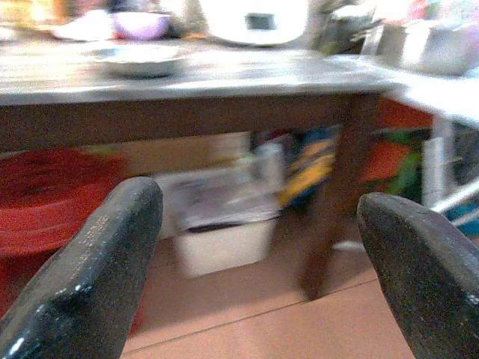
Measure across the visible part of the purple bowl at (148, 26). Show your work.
True size ≈ 15.4 cm
Endpoints: (114, 26), (168, 26)
Apparent size = 168 - 114 = 54 px
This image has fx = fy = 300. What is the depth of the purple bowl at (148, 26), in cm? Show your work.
Depth = focal length · true size / apparent size = 300 · 15.4 / 54 = 85.6 cm
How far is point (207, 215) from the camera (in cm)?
93.4
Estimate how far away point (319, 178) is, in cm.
102.2
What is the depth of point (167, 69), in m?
0.49
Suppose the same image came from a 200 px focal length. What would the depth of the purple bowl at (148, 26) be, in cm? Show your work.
Depth = focal length · true size / apparent size = 200 · 15.4 / 54 = 57.0 cm
